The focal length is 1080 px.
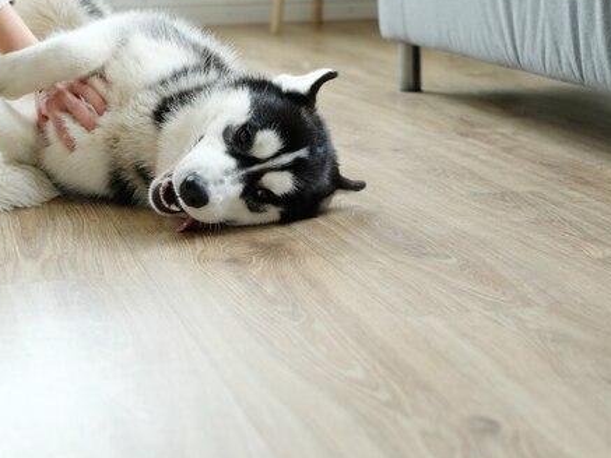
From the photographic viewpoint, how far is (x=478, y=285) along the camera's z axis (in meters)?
1.57

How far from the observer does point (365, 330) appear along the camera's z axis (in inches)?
54.6

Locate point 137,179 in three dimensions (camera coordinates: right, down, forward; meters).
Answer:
(-0.31, -0.09, 2.01)

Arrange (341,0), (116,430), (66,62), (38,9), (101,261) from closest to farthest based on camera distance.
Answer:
(116,430)
(101,261)
(66,62)
(38,9)
(341,0)

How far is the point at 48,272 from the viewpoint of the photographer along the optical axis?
1615mm

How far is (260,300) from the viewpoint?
1.50 meters

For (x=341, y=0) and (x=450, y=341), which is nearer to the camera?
(x=450, y=341)

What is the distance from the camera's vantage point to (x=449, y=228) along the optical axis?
188 centimetres

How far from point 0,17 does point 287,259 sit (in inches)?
35.7

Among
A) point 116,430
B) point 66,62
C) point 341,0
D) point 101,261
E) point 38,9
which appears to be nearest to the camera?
point 116,430

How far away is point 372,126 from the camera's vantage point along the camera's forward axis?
2.84m

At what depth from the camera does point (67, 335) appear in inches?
53.1

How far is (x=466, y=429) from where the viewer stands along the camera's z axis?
1.11 meters

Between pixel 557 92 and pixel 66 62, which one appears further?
pixel 557 92

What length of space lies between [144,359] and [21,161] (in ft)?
3.18

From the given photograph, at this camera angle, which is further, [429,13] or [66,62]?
[429,13]

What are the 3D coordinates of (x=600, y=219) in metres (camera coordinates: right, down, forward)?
(0.52, -0.02, 1.93)

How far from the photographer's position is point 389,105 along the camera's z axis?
125 inches

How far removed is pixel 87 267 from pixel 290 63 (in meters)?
2.54

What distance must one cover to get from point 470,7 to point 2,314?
1902mm

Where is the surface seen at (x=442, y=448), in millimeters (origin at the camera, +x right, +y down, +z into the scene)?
(135, 216, 1061)

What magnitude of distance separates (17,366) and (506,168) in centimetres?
139

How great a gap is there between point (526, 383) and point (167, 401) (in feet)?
1.33
